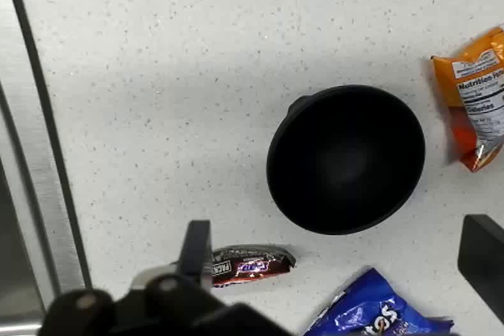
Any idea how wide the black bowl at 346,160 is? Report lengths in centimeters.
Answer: 11.9
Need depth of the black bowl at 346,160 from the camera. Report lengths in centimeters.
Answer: 37.6
